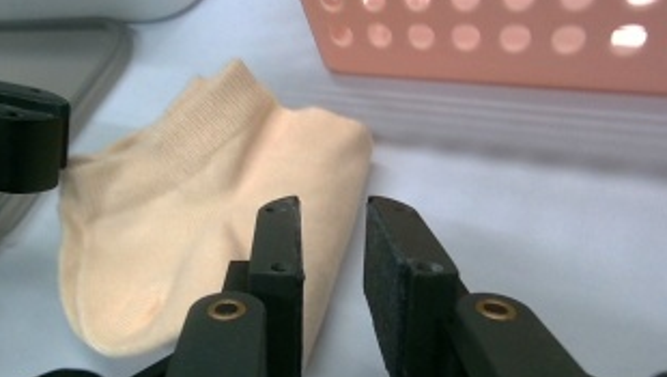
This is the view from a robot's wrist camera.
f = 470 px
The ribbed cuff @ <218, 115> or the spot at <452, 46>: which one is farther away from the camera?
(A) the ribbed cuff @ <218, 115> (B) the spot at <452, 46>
B
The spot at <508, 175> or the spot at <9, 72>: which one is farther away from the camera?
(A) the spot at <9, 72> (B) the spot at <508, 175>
A
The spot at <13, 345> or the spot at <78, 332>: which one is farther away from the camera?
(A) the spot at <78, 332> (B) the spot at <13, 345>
B
